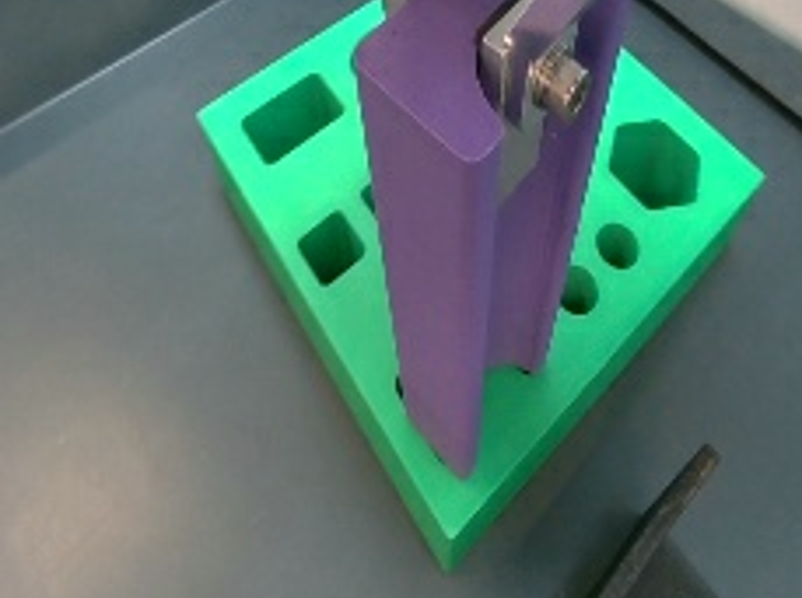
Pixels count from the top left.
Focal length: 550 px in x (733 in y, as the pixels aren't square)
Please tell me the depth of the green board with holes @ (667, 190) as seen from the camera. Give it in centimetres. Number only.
33.3
